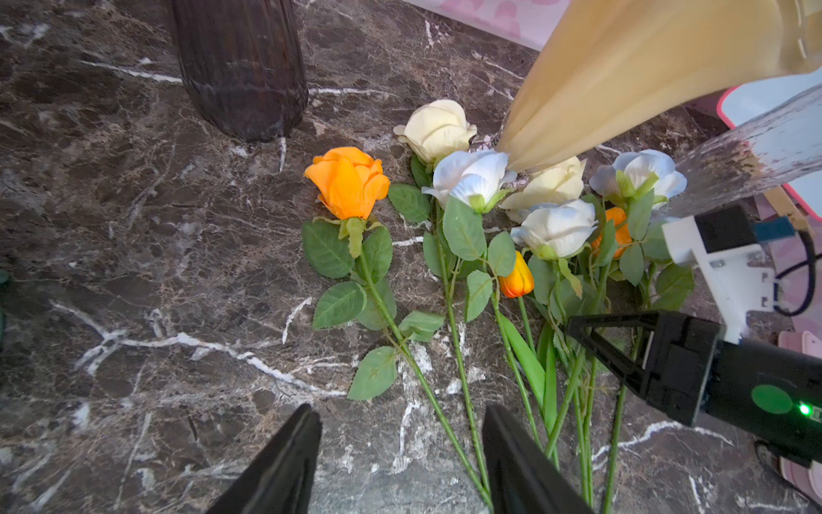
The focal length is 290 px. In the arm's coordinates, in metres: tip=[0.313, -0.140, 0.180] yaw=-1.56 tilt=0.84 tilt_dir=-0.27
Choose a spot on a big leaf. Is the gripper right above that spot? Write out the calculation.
Big leaf: pixel (375, 377)
Going straight down, the gripper lands at: (342, 383)
Offset right in the picture ≈ 0.027 m
Offset up in the picture ≈ 0.005 m
Picture right, in the arm's axes = (cos(yaw), sin(yaw)) = (cos(-1.56), sin(-1.56)) = (0.011, -1.000)
Picture up, in the arm's axes = (-sin(yaw), cos(yaw)) = (1.000, 0.011)
Move = offset right * picture right + offset up * picture up = 0.027 * (0.011, -1.000) + 0.005 * (1.000, 0.011) = (0.005, -0.027) m
Goal = tip + move = (0.313, -0.140) + (0.005, -0.027) = (0.318, -0.167) m
Distance to move = sqrt(0.005^2 + (-0.027)^2) = 0.027 m
Lined up (within 0.02 m)? 0.027 >= 0.02, so no
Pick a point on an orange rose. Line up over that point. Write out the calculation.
Orange rose: pixel (349, 179)
Going straight down, the gripper lands at: (342, 383)
Offset right in the picture ≈ -0.011 m, after correcting for the viewing angle (in raw pixels, the point is right of the landing spot)
Offset up in the picture ≈ 0.153 m
Picture right, in the arm's axes = (cos(yaw), sin(yaw)) = (cos(-1.56), sin(-1.56)) = (0.011, -1.000)
Picture up, in the arm's axes = (-sin(yaw), cos(yaw)) = (1.000, 0.011)
Move = offset right * picture right + offset up * picture up = -0.011 * (0.011, -1.000) + 0.153 * (1.000, 0.011) = (0.153, 0.013) m
Goal = tip + move = (0.313, -0.140) + (0.153, 0.013) = (0.466, -0.127) m
Distance to move = sqrt(0.153^2 + 0.013^2) = 0.154 m
Lined up to begin with (within 0.02 m)? 0.154 >= 0.02, so no
